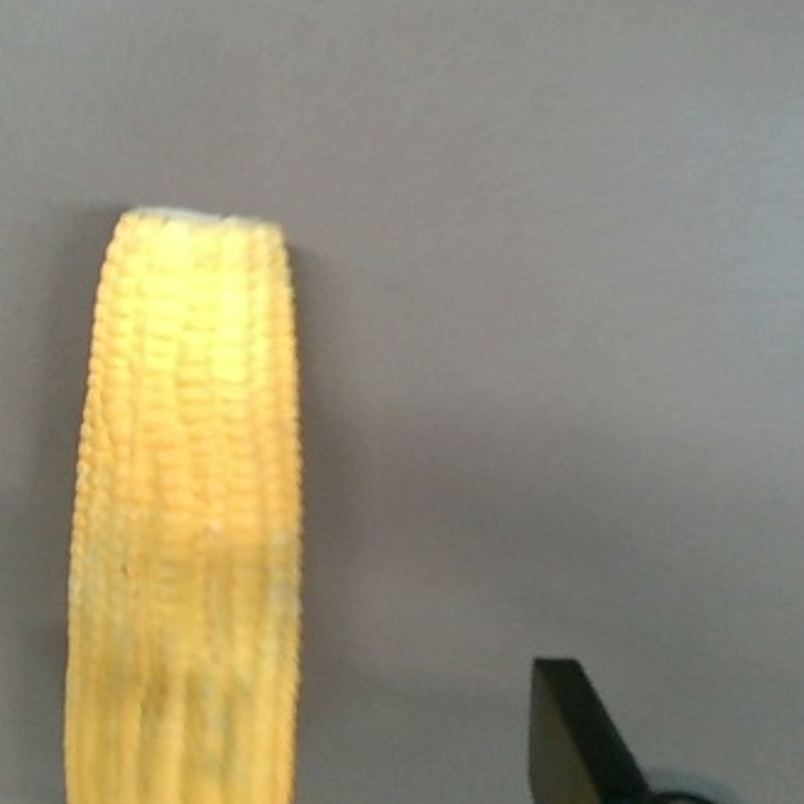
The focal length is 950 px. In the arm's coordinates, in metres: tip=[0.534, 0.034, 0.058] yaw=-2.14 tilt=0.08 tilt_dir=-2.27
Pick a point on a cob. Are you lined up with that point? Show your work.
Cob: at (185, 577)
Where the gripper would land: (256, 614)
Offset right in the image ≈ -0.014 m
Offset up in the image ≈ 0.009 m
Image right, in the arm's axes = (cos(yaw), sin(yaw)) = (cos(-2.14), sin(-2.14)) = (-0.539, -0.842)
Image up, in the arm's axes = (-sin(yaw), cos(yaw)) = (0.842, -0.539)
Move = offset right * image right + offset up * image up = -0.014 * (-0.539, -0.842) + 0.009 * (0.842, -0.539) = (0.015, 0.007) m
New position = tip + move = (0.534, 0.034) + (0.015, 0.007) = (0.549, 0.041) m
Length of the move = sqrt(0.015^2 + 0.007^2) = 0.017 m
Lined up (within 0.02 m)? 0.017 < 0.02, so yes
